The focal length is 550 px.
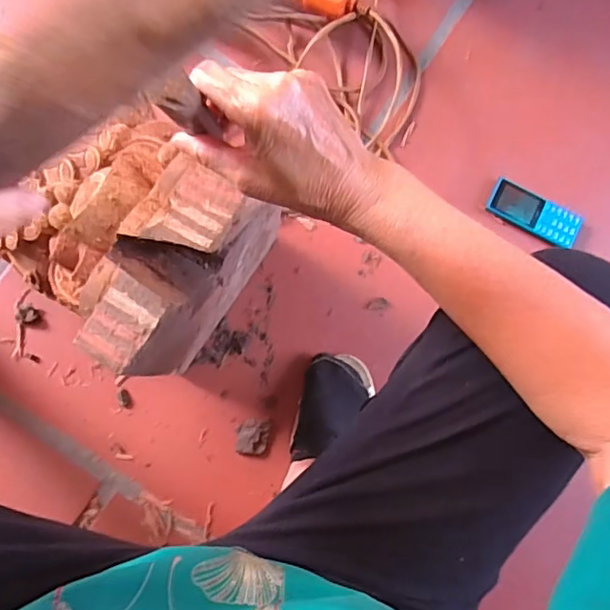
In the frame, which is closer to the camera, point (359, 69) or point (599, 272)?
point (599, 272)

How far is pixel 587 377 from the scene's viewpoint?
0.950ft

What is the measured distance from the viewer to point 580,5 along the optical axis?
0.773 meters

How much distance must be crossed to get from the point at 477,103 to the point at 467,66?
55mm

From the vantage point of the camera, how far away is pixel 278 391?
27.04 inches

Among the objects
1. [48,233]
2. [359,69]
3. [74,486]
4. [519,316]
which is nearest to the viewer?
[519,316]

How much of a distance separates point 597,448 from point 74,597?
302 mm

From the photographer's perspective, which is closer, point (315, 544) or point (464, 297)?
point (464, 297)

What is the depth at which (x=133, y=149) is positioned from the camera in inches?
17.63

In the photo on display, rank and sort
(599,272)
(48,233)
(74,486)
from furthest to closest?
(74,486), (48,233), (599,272)

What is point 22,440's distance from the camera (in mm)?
664

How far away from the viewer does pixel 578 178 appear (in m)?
0.754

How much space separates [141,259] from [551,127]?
0.609 m

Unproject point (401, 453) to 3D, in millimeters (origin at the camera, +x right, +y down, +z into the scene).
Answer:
(69, 105, 391)

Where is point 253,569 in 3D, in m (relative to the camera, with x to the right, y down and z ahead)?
(-0.033, 0.170, 0.354)

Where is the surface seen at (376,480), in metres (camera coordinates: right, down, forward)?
(0.052, 0.128, 0.400)

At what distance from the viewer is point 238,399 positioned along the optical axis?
0.681m

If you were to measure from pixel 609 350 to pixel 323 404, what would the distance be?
0.379m

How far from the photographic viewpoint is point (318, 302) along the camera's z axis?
2.316ft

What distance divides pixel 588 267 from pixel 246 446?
434mm

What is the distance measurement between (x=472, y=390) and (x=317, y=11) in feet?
1.794

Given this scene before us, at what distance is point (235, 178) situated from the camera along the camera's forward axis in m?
0.335
